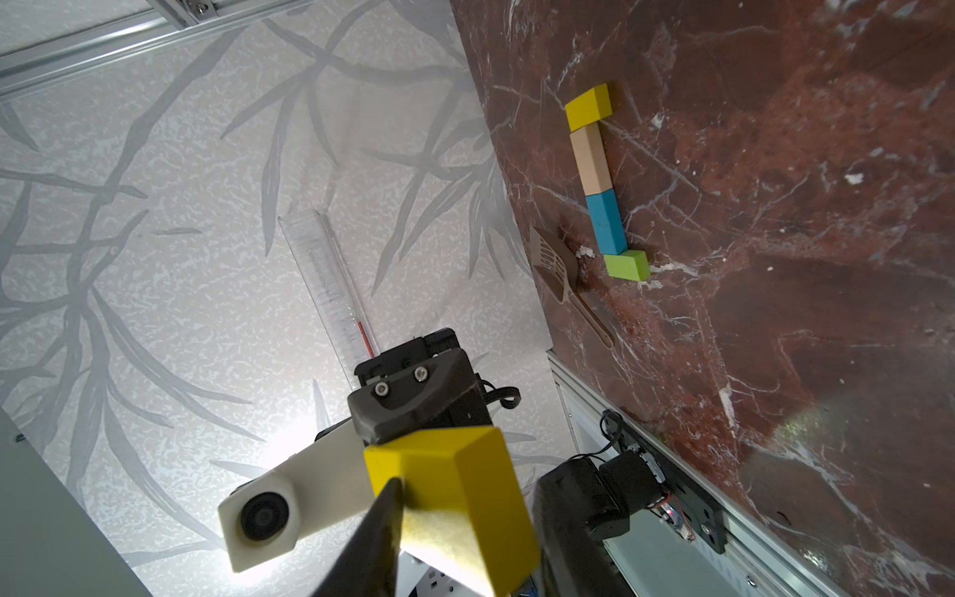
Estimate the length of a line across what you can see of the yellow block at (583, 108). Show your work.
Real size: about 4.4 cm
Endpoints: (567, 116), (609, 98)
Apparent size = sqrt((609 - 567)^2 + (116 - 98)^2) = 46 px
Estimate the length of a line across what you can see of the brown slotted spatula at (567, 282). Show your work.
Real size: about 19.3 cm
Endpoints: (531, 228), (610, 347)
Apparent size = sqrt((610 - 531)^2 + (347 - 228)^2) = 143 px
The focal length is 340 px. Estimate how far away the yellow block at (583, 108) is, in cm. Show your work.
Distance from the camera = focal length * real size / apparent size = 340 * 4.4 / 46 = 32.5 cm
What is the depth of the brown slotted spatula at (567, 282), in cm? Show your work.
Distance from the camera = focal length * real size / apparent size = 340 * 19.3 / 143 = 45.9 cm
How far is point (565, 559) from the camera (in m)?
0.066
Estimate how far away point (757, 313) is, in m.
0.233
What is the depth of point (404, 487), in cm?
9.3
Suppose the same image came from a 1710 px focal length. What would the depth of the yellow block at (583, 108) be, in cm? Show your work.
Distance from the camera = focal length * real size / apparent size = 1710 * 4.4 / 46 = 163.6 cm
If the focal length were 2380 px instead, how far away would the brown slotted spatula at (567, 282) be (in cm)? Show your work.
Distance from the camera = focal length * real size / apparent size = 2380 * 19.3 / 143 = 321.2 cm
